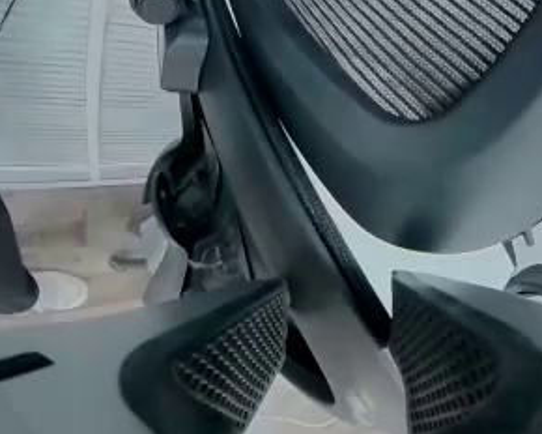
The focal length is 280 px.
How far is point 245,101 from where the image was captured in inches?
4.47

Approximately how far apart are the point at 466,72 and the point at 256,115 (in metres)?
0.083

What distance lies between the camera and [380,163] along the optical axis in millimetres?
95

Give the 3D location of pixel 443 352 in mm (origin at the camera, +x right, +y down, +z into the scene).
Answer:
(51, 47, 80)

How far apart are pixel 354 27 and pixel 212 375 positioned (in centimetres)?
12.8

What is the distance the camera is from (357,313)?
0.111 meters

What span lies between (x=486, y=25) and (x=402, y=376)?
5.46 inches

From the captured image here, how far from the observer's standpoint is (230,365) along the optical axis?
0.312 ft

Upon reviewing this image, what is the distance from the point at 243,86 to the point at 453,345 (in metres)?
0.122

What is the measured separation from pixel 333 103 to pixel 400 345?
0.099 meters

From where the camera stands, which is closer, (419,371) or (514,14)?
(514,14)

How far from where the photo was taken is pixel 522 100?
0.057 meters

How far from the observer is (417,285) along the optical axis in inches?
3.77

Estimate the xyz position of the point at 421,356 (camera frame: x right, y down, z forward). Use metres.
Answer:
(0.050, 0.053, 0.093)

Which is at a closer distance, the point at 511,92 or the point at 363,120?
the point at 511,92

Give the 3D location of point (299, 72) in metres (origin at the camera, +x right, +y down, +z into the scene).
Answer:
(0.010, -0.057, 0.103)

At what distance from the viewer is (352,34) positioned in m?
0.088

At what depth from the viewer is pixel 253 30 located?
0.110m

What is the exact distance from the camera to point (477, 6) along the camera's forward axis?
0.058 meters
